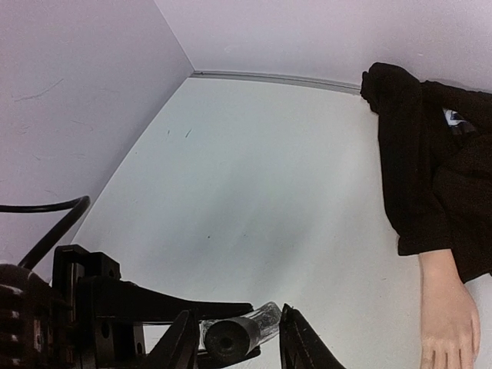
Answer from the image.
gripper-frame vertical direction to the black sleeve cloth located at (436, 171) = down
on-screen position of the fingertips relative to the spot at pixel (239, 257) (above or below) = below
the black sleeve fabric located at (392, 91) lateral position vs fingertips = right by 242 mm
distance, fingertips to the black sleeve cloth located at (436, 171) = 348 mm
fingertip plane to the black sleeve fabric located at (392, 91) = 327 mm
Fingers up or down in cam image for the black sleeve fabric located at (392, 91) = up
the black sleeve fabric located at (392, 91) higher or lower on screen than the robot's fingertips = higher
